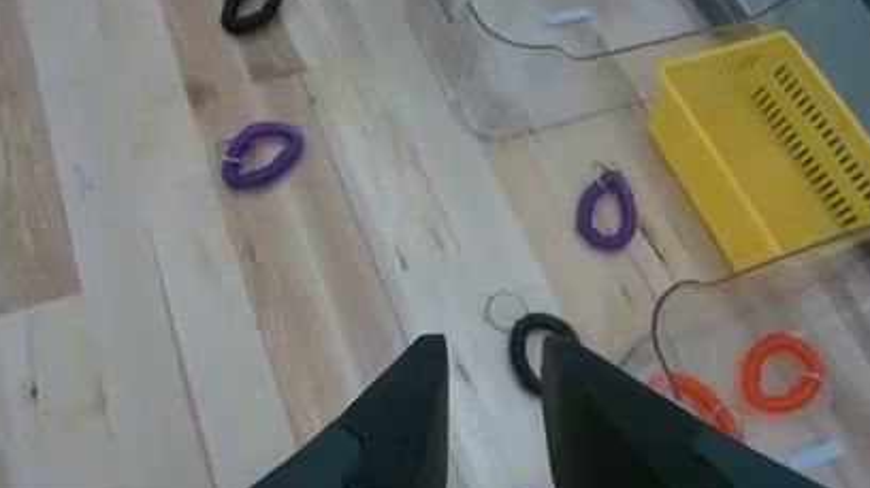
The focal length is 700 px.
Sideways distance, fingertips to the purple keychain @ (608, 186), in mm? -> 109 mm to the right, roughly.
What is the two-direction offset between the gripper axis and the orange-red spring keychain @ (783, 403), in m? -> Move 0.198 m to the right and 0.179 m down.
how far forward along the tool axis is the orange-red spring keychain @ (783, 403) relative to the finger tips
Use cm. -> I'd say 25.4 cm.
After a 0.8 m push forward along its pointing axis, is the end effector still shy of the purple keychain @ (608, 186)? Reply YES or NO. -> NO
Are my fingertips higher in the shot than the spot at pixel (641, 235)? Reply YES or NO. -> NO.
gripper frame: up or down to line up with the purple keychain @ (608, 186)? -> In gripper coordinates, the vertical direction toward the purple keychain @ (608, 186) is down.
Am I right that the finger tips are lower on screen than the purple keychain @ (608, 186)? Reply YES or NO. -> YES.
